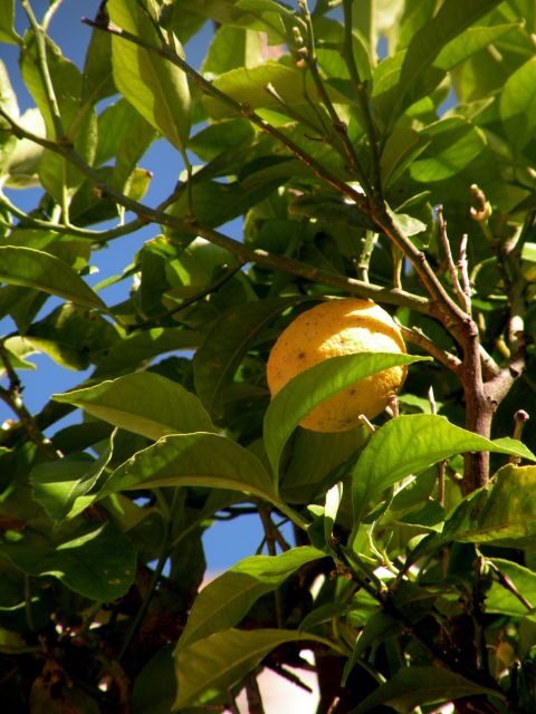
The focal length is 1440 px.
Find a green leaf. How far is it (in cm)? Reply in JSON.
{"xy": [193, 466], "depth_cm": 67.5}
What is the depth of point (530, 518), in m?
0.658
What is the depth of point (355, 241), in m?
0.930
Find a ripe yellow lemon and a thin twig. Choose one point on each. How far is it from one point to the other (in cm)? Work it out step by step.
Ripe yellow lemon: at (333, 343), depth ≈ 77.1 cm
Thin twig: at (451, 260), depth ≈ 77.6 cm
Difference in the image plane ≈ 7.8 cm
Depth difference = 77.6 − 77.1 = 0.5 cm
Total distance = √(difference in the image plane² + depth difference²) = √(7.8² + 0.5²) = 7.8 cm
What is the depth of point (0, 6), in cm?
90.9
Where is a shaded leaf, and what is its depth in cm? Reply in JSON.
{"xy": [142, 405], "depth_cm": 69.4}
